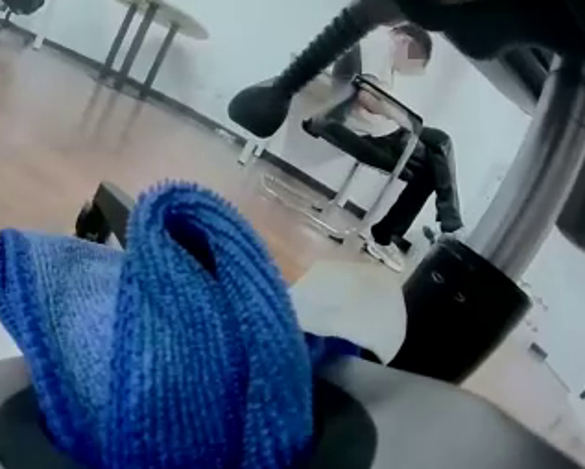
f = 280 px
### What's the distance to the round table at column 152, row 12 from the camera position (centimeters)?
Roughly 151.8 cm from the viewpoint.

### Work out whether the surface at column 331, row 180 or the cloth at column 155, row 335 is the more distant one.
The surface at column 331, row 180 lies farther out.

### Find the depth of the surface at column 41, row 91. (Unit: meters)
Depth: 0.691 m.

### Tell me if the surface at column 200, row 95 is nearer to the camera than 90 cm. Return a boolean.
False

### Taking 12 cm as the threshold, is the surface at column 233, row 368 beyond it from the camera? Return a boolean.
False

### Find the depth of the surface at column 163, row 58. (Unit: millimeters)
It's about 1990 mm away.

